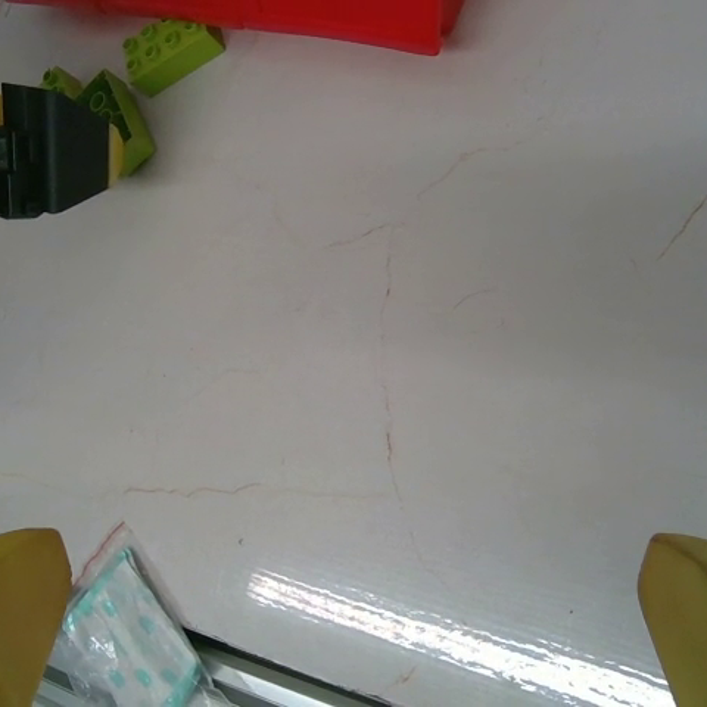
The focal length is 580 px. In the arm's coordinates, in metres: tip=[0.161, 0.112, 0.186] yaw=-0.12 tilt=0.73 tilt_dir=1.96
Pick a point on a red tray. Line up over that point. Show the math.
Red tray: at (410, 25)
Where the gripper would land: (516, 488)
Error right in the picture: about -0.033 m
Error up in the picture: about 0.208 m
Picture right, in the arm's axes = (cos(yaw), sin(yaw)) = (cos(-0.12), sin(-0.12)) = (0.993, -0.120)
Picture up, in the arm's axes = (-sin(yaw), cos(yaw)) = (0.120, 0.993)
Move = error right * picture right + error up * picture up = -0.033 * (0.993, -0.120) + 0.208 * (0.120, 0.993) = (-0.008, 0.211) m
New position = tip + move = (0.161, 0.112) + (-0.008, 0.211) = (0.153, 0.323) m
Distance to move = sqrt((-0.008)^2 + 0.211^2) = 0.211 m
Lined up before the move (within 0.02 m)? 0.211 >= 0.02, so no
